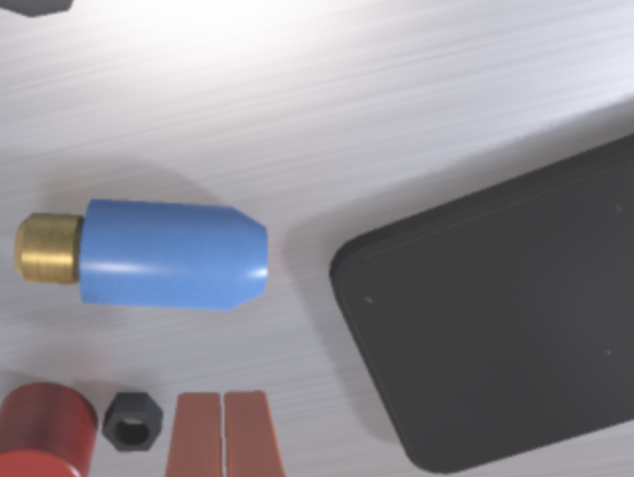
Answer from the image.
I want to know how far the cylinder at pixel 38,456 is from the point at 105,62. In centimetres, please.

8.7cm

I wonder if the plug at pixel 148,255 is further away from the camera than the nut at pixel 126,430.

no

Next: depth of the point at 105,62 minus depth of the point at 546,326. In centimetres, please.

-3.8cm

